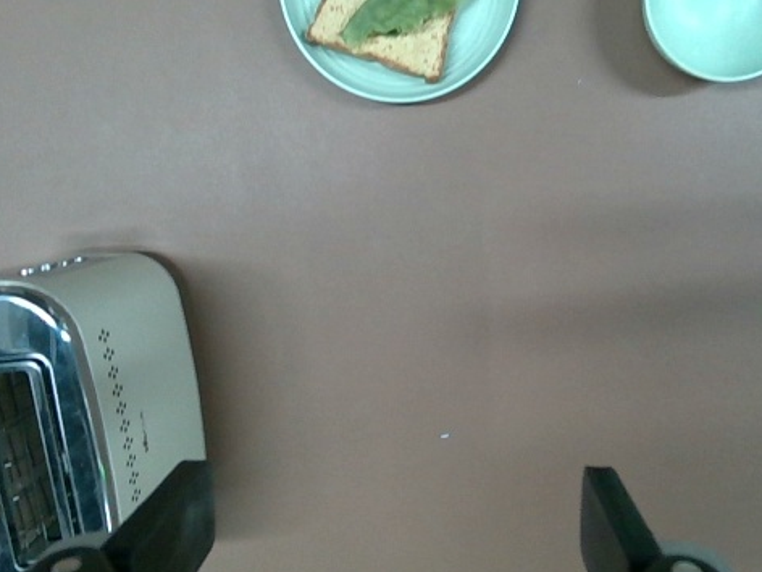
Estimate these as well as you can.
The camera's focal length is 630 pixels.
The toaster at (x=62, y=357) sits 33.3 cm from the gripper's fingertips.
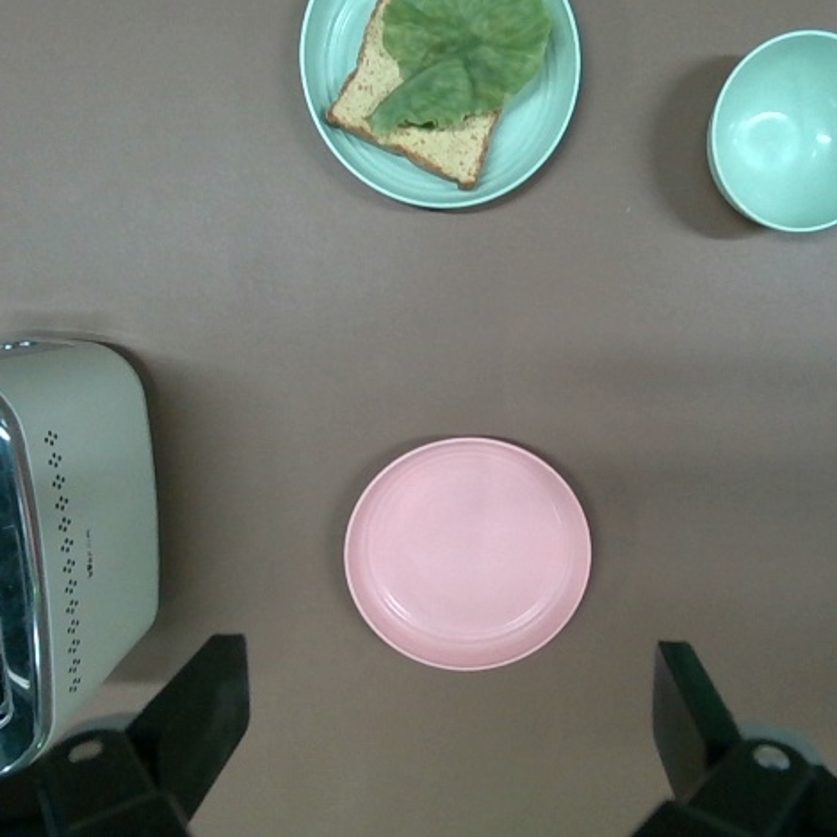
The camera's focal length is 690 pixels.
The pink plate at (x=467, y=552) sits 42.0 cm from the gripper's fingertips.
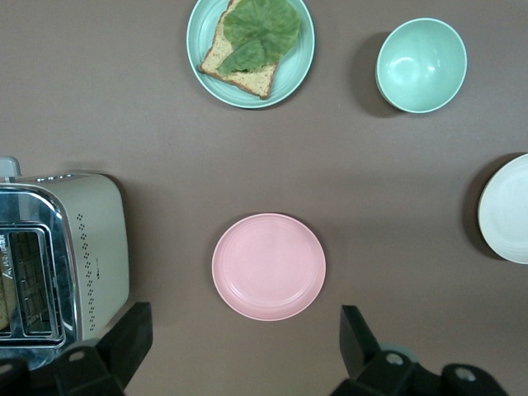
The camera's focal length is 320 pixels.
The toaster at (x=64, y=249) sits 33.0 cm from the gripper's fingertips.
